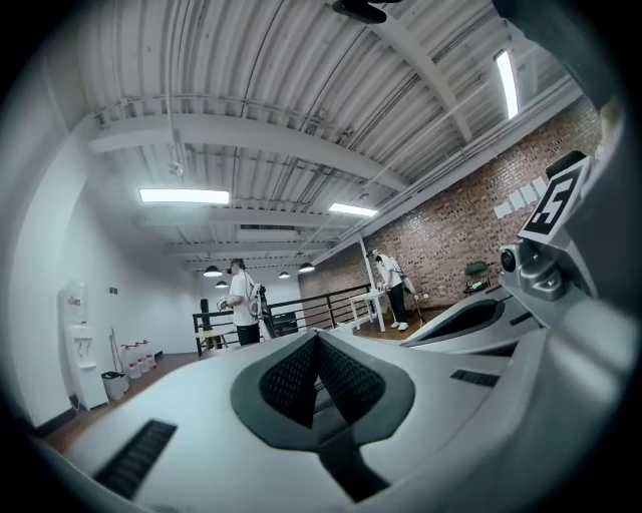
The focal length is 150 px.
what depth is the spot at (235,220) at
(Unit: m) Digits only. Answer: 2.901
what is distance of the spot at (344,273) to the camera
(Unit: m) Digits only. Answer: 5.486
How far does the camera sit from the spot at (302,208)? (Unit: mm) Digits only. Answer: 3686
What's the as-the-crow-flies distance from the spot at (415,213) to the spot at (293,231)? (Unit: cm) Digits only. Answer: 319.7
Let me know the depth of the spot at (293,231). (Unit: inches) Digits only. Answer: 160.1
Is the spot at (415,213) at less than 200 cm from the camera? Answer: No.
